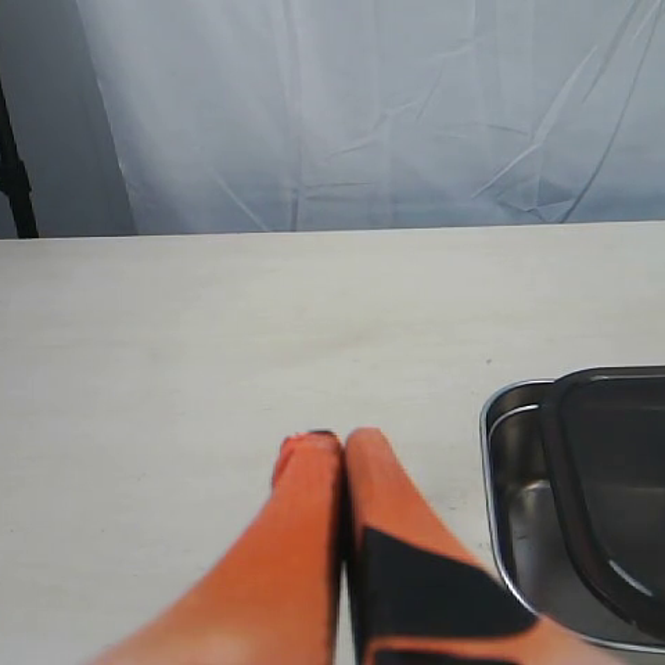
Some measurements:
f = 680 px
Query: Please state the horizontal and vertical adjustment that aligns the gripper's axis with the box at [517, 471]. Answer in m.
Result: right: 0.095m, then down: 0.140m
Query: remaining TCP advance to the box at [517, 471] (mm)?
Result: 208mm
